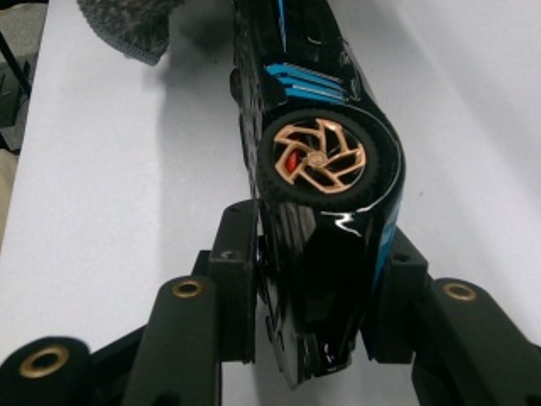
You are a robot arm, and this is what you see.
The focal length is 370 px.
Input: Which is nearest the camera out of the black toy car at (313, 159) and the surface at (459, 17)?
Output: Closer: the black toy car at (313, 159)
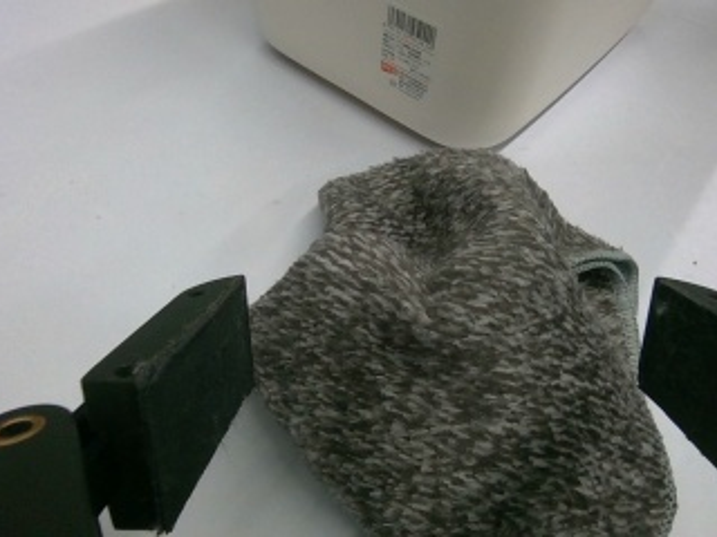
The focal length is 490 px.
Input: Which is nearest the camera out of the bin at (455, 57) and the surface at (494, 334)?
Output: Closer: the surface at (494, 334)
